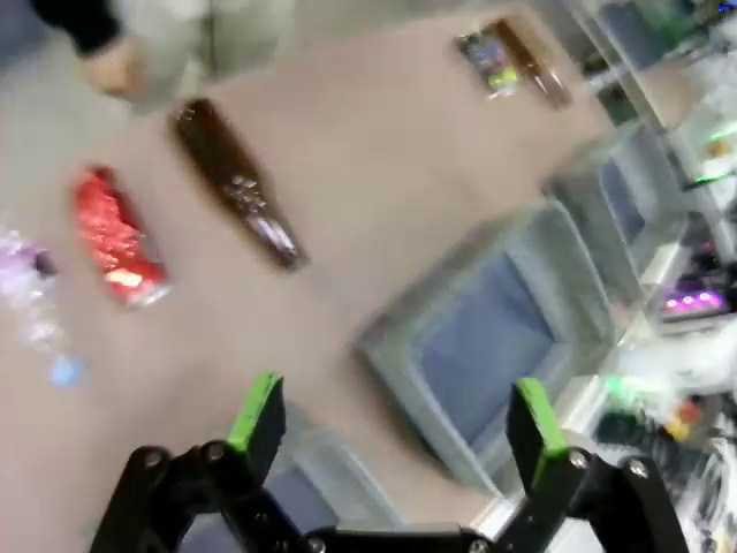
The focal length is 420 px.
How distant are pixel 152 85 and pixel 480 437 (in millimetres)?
665

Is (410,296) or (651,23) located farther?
(651,23)

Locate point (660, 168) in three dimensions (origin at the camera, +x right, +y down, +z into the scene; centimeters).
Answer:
(55.0, -21.4, 63.1)

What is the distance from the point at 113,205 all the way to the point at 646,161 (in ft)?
2.748

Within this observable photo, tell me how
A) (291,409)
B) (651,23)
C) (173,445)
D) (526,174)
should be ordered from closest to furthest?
(173,445)
(291,409)
(526,174)
(651,23)

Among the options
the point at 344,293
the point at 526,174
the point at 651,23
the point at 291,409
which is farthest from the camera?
the point at 651,23

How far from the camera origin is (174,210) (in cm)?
38.7

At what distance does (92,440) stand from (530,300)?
1.765 ft

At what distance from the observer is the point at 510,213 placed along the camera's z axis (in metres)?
0.558

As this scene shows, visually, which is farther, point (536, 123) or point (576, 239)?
point (536, 123)

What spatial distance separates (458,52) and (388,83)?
170mm

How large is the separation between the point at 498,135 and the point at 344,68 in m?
0.249

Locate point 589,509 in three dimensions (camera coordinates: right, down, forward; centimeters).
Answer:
(5.9, 6.1, 8.9)

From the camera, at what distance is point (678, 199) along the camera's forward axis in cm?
63.0

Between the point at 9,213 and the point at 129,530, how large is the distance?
42.0cm

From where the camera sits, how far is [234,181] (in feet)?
1.231

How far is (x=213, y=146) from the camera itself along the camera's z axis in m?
0.370

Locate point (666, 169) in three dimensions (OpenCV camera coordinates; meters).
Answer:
(0.557, -0.211, 0.621)

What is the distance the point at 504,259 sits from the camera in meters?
0.523

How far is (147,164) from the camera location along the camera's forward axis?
0.383 metres

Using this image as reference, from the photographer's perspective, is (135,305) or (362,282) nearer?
(135,305)

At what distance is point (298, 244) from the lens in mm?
428

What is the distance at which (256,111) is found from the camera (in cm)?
44.1
